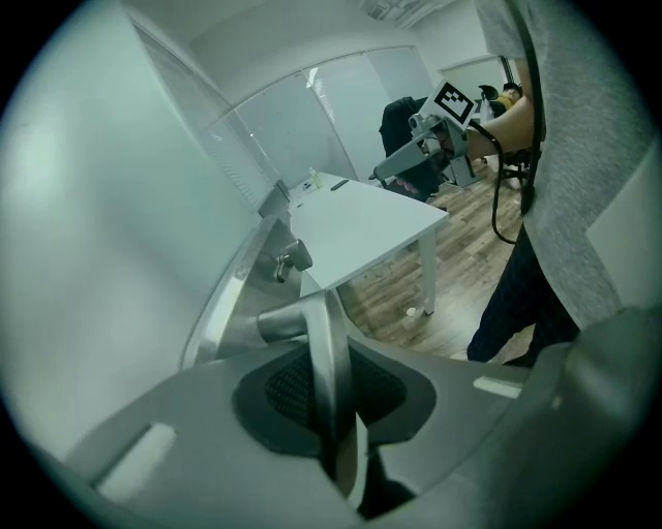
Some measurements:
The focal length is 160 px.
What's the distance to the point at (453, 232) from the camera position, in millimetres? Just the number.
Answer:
1148
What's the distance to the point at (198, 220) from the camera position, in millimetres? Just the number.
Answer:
290
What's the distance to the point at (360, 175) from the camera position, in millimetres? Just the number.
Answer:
2436
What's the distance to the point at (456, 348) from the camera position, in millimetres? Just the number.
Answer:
637
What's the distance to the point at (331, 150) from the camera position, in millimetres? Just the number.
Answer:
2137
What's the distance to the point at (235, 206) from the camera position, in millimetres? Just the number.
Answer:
503
